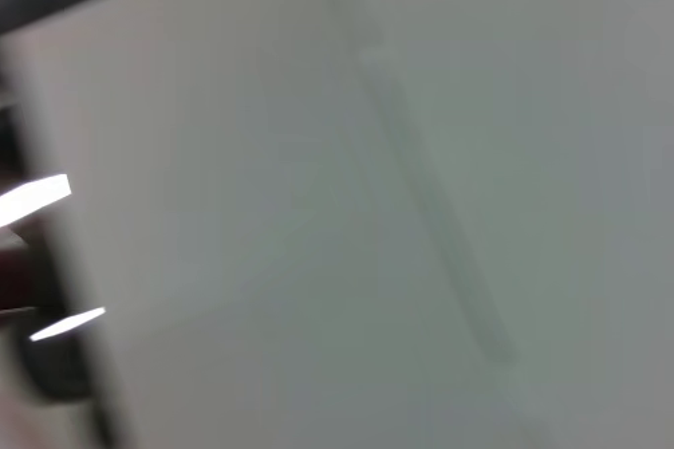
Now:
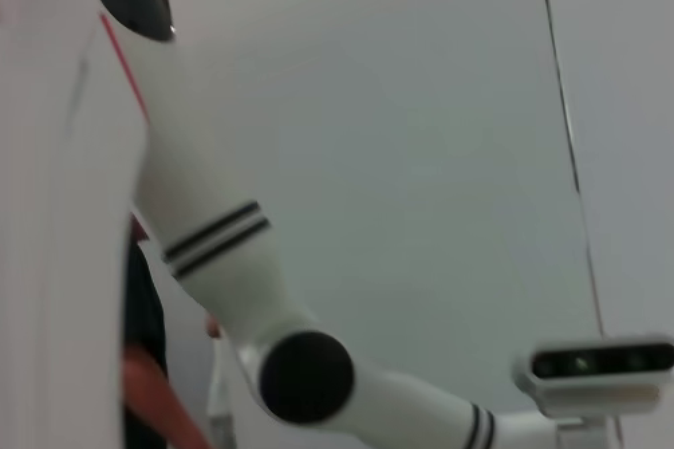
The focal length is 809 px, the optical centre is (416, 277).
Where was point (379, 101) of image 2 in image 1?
[331, 344]
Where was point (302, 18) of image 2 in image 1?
[241, 287]
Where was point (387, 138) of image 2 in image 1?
[347, 378]
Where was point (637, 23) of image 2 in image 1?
[548, 215]
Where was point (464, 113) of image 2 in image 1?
[413, 335]
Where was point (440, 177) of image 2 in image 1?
[406, 402]
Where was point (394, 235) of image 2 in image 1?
out of view
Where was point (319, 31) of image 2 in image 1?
[259, 295]
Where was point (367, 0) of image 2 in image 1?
[298, 256]
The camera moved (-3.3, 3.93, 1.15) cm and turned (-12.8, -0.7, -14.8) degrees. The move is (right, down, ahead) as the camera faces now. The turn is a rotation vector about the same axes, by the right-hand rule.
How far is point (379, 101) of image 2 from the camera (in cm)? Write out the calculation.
Match in image 1: (331, 344)
Lens distortion: small
Corrected for the turn = (331, 344) rotated by (12.8, 0.7, 14.8) degrees = (349, 141)
Disparity in y = 141 - 101 = 40 px
Pixels from centre = 141 - 277 = -136 px
Depth = (focal length * move down - pixels from centre * move ahead) / disparity = (809 * 3.93 - (-136) * 1.15) / 40 = (3179.37 - (-156.4)) / 40 = 3335.77 / 40 = 83.4 cm
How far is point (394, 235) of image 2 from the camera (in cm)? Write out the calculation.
Match in image 1: out of view, so can't triangulate
Depth ~ 83.0 cm
